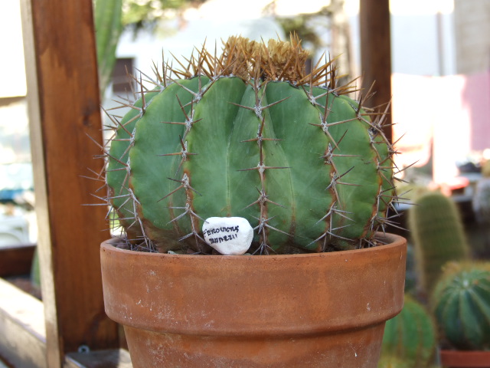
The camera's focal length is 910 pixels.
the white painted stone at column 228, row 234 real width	4 centimetres
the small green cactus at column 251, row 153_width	22 centimetres
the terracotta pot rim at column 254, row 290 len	23 centimetres
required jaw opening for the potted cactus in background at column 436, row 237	11 centimetres
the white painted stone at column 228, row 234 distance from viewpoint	70 centimetres
